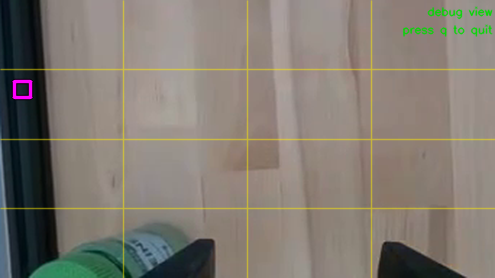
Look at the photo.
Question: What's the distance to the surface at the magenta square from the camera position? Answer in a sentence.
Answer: The surface at the magenta square is at a depth of 11.7 in.

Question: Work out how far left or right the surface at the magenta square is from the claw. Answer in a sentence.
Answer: The off-center distance of the surface at the magenta square from the gripper centerline is 6.3 in to the left.

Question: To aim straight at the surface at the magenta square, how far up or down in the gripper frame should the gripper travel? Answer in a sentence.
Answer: In tool coordinates, the vertical delta from the gripper's pointing axis to the surface at the magenta square is 0.3 in up.

